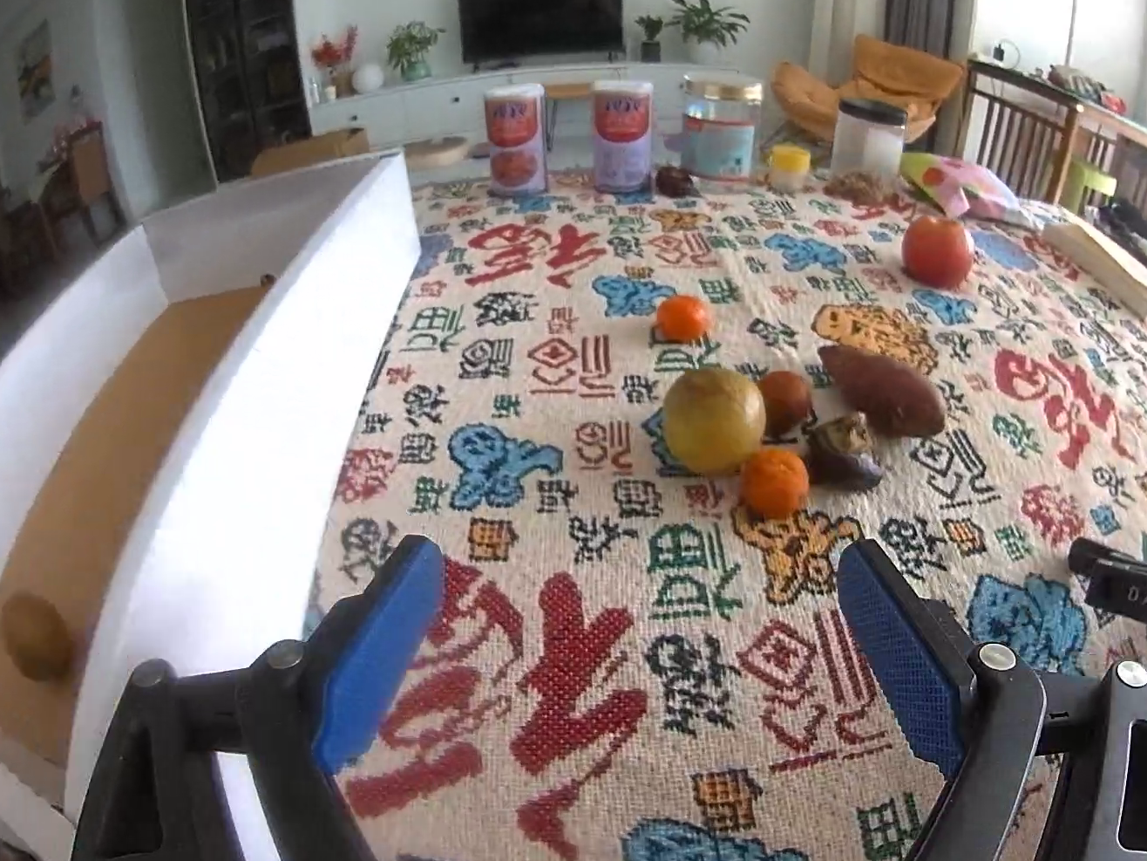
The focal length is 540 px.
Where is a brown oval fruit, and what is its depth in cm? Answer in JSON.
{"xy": [785, 390], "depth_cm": 27.3}
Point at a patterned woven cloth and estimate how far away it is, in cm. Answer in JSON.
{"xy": [641, 736], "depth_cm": 16.6}
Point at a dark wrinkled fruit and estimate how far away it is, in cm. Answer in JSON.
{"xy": [839, 445], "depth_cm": 24.3}
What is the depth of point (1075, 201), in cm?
147.9
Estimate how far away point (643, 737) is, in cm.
16.6
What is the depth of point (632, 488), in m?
0.26
